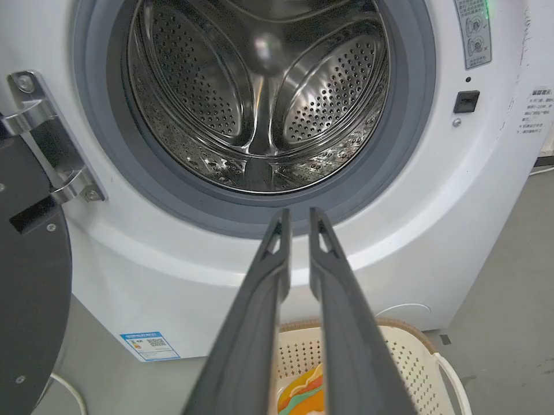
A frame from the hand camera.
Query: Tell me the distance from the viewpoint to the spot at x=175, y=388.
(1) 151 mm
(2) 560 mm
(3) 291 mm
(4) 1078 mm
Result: (2)
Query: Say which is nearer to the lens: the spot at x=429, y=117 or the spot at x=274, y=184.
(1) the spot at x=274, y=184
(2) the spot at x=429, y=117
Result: (2)
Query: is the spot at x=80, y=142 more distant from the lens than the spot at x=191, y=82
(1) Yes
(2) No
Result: (2)
